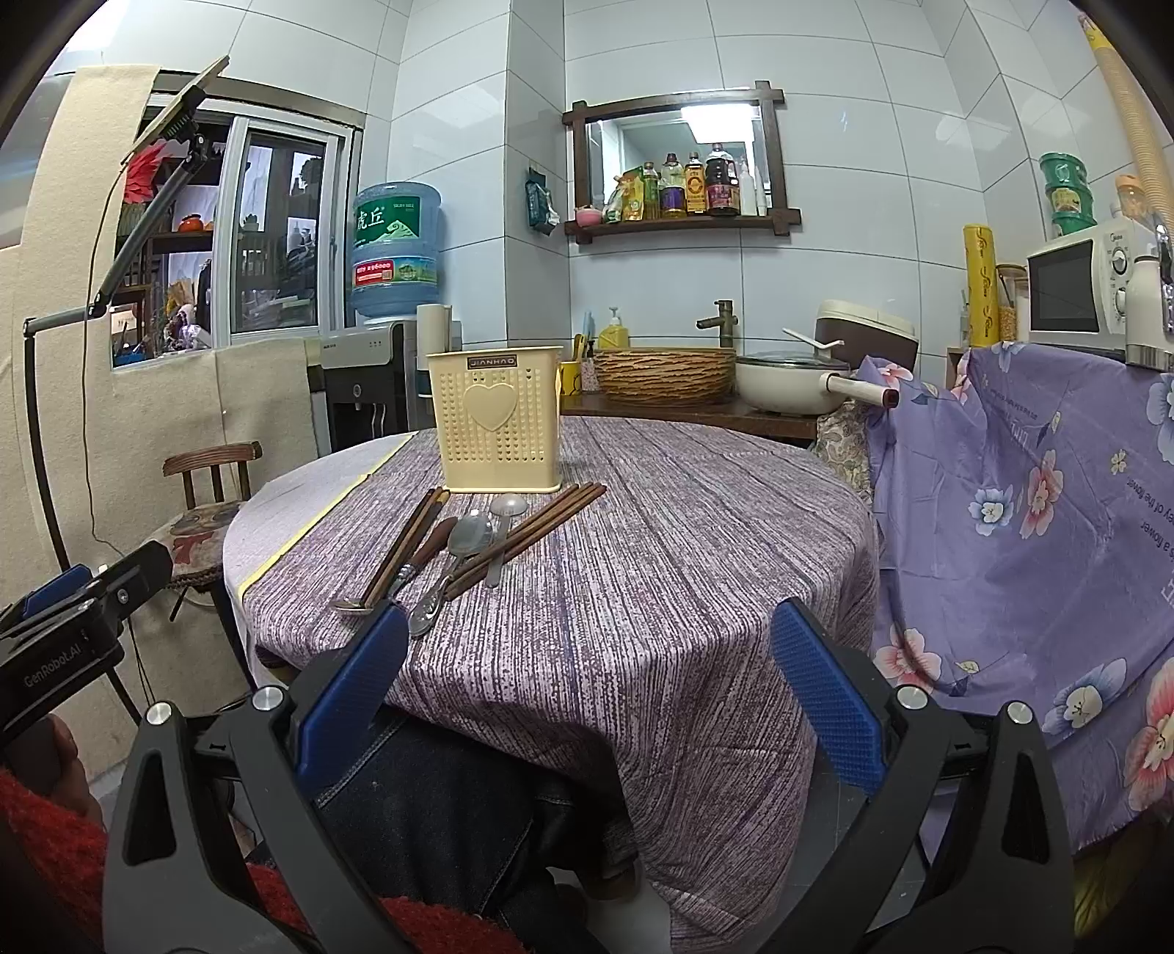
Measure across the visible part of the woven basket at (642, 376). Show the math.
Actual size ≈ 13.0 cm
Edges: (665, 348), (665, 403)
Size in pixels = 403 - 348 = 55 px
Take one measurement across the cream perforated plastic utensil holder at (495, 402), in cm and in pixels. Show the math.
Actual size ≈ 13.3 cm
Edges: (436, 420), (558, 420)
Size in pixels = 558 - 436 = 122 px
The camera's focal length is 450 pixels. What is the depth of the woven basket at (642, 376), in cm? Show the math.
Depth = focal length · actual size / size in pixels = 450 · 13.0 / 55 = 106.4 cm
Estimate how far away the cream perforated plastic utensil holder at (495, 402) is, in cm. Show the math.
Depth = focal length · actual size / size in pixels = 450 · 13.3 / 122 = 49.1 cm
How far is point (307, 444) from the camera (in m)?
1.119
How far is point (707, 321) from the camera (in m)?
1.212
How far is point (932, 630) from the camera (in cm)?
59.1
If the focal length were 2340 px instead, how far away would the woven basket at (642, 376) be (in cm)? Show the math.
Depth = focal length · actual size / size in pixels = 2340 · 13.0 / 55 = 553.1 cm
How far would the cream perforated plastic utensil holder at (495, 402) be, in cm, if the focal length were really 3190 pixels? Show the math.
Depth = focal length · actual size / size in pixels = 3190 · 13.3 / 122 = 347.8 cm
